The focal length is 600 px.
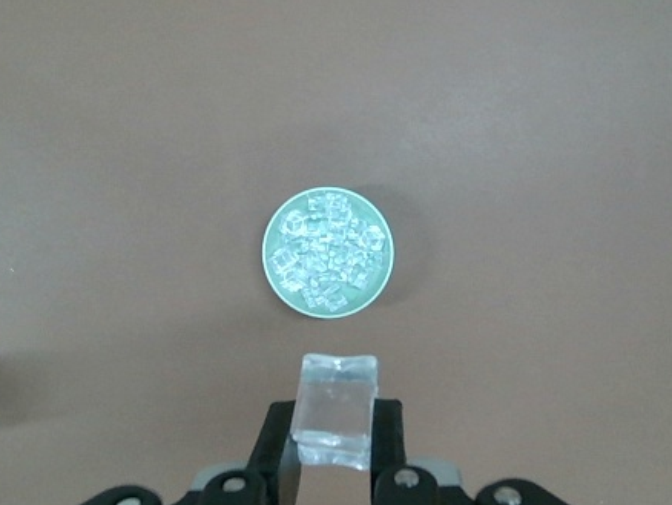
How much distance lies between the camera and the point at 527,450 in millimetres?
663

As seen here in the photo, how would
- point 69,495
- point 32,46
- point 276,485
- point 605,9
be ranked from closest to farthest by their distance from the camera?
point 276,485
point 605,9
point 32,46
point 69,495

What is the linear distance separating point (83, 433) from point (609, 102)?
0.697 meters

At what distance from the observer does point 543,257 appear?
2.107ft

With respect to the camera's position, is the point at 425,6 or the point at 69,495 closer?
the point at 425,6

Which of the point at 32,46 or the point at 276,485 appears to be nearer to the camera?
the point at 276,485

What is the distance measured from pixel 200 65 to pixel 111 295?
27.6 cm

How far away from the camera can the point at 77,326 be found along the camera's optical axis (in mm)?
693

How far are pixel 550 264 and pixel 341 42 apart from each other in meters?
0.335

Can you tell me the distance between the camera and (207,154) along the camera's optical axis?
2.175ft

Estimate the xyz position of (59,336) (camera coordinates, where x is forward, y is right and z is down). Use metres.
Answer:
(0.696, -0.313, 0.095)

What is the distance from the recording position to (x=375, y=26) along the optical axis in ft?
2.083

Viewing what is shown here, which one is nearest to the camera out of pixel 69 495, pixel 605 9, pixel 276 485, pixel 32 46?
pixel 276 485

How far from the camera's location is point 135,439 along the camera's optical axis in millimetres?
700

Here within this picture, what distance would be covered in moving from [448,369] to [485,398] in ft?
0.173

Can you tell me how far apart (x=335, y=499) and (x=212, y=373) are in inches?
7.82

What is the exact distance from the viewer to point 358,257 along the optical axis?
628 mm

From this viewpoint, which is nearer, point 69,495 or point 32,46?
point 32,46

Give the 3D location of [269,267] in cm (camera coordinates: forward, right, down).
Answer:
(62.0, -6.8, 1.5)

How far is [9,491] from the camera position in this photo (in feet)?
2.356

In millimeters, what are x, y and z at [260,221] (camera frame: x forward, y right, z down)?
(665, -83, -35)

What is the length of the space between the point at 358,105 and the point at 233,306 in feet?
0.861

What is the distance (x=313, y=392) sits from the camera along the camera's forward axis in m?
0.158
